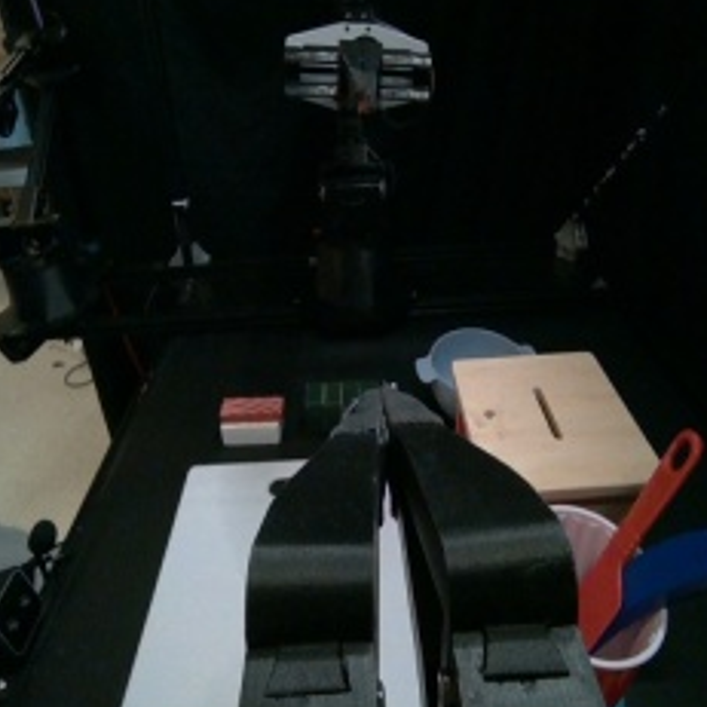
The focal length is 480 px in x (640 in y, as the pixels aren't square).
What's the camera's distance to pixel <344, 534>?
7.7 cm
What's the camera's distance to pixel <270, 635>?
7.1 cm
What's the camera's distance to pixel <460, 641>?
7.2 cm
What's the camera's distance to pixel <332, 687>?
6.8 cm
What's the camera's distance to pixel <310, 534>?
7.7 cm
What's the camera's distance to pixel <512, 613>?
7.1 cm
